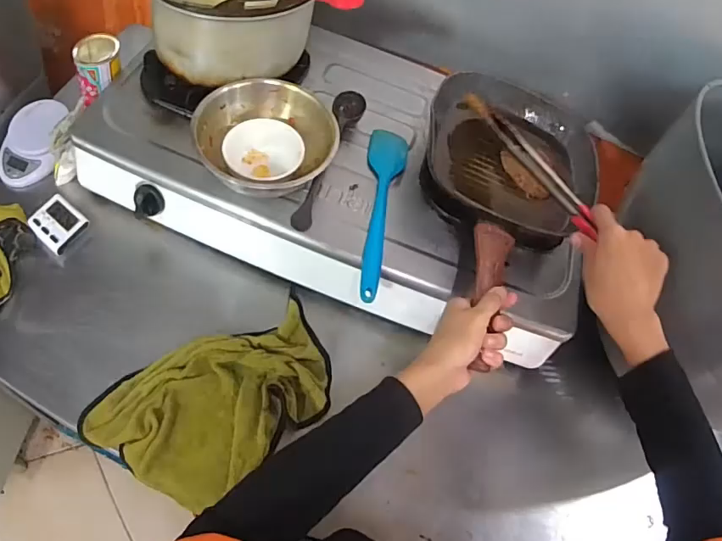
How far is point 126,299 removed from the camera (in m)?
0.62

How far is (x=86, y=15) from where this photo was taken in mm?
869

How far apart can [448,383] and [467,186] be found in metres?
0.28

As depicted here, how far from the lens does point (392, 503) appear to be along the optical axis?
57.6 cm

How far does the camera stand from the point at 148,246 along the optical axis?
0.65m

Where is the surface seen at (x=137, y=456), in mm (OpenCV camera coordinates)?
(-251, 216, 525)

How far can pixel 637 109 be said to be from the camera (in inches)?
30.83

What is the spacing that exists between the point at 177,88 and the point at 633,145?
787 millimetres

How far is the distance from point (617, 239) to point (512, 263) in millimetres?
189

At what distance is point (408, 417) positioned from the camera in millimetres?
434

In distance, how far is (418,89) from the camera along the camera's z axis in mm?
740

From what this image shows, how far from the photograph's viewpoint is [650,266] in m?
0.43

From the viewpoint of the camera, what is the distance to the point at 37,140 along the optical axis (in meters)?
0.66

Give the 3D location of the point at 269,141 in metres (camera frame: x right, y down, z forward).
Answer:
(-0.109, -0.150, 0.599)

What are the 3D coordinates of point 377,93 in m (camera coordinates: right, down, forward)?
(0.022, -0.251, 0.714)

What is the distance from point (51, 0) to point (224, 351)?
0.85m
